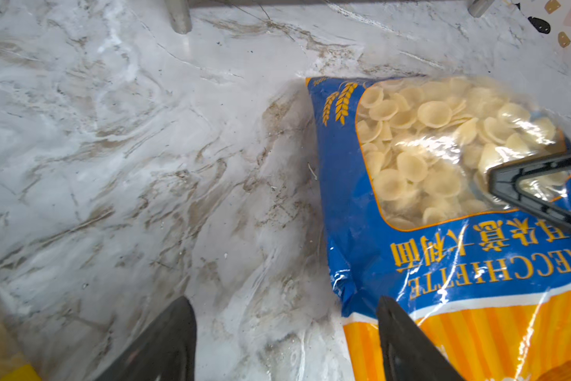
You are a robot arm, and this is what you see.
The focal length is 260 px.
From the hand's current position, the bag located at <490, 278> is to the right.
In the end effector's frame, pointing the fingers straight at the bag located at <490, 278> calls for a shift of 0.117 metres right and 0.038 metres down.
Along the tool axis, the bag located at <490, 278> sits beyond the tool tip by 0.050 metres.
